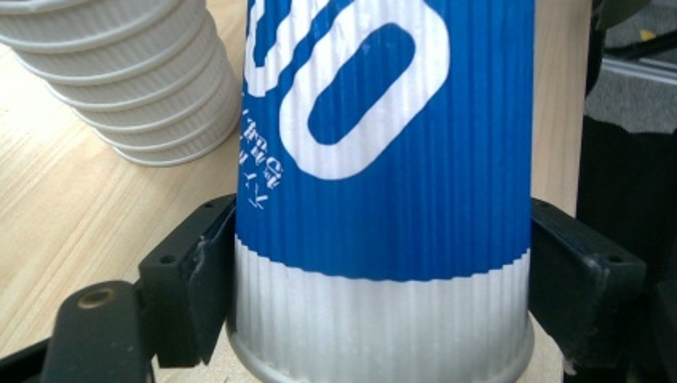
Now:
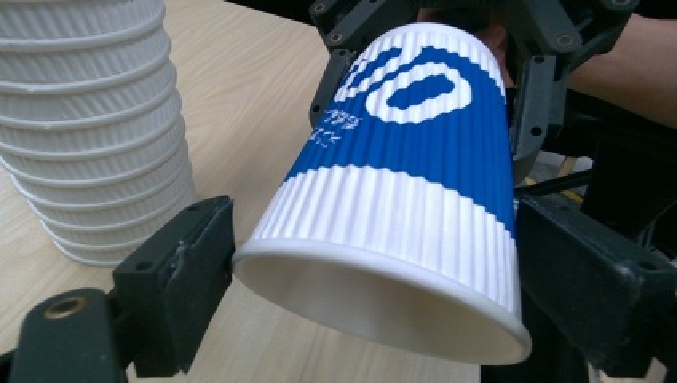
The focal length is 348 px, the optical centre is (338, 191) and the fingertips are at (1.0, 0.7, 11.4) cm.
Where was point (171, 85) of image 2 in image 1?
out of view
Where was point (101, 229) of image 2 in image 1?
[142, 128]
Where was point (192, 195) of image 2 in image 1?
[232, 84]
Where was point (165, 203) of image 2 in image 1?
[201, 95]
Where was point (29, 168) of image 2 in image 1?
[45, 65]
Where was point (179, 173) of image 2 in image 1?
[210, 57]
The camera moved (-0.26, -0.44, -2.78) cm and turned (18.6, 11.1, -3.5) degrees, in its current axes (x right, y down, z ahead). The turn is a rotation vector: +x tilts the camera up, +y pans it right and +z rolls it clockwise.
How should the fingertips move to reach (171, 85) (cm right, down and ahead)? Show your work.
In image 1: out of view, so can't triangulate
Depth by eye ≈ 15.7 cm
Right of the camera = (x - centre x) · depth / focal length = (171 - 338) · 15.7 / 348 = -7.5 cm
Down from the camera = (y - centre y) · depth / focal length = (85 - 191) · 15.7 / 348 = -4.8 cm
From the fingertips = (right, down, depth) - fingertips = (-7.5, -4.8, 15.7) - (1.0, 0.7, 11.4) = (-8.5, -5.5, 4.3) cm
Is that point where the fingertips would close? no
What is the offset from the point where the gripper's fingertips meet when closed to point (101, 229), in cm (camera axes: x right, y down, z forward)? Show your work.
In image 1: (142, 128)
Lens distortion: small
Without the rotation = (142, 128) rotated by (-18.6, -11.1, 3.5) degrees = (46, 226)
Disparity in x = 46 - 101 = -55 px
Pixels from centre = 46 - 338 = -292 px
Depth = (focal length · move right - pixels from centre · move ahead) / disparity = (348 · (-0.26) - (-292) · (-2.78)) / (-55) = (-90.48 - 811.76) / (-55) = -902.24 / (-55) = 16.4 cm
Right of the camera = (x - centre x) · depth / focal length = (101 - 338) · 16.4 / 348 = -11.2 cm
Down from the camera = (y - centre y) · depth / focal length = (229 - 191) · 16.4 / 348 = 1.8 cm
From the fingertips = (right, down, depth) - fingertips = (-11.2, 1.8, 16.4) - (1.0, 0.7, 11.4) = (-12.2, 1.1, 5.0) cm
Is that point where the fingertips would close? no
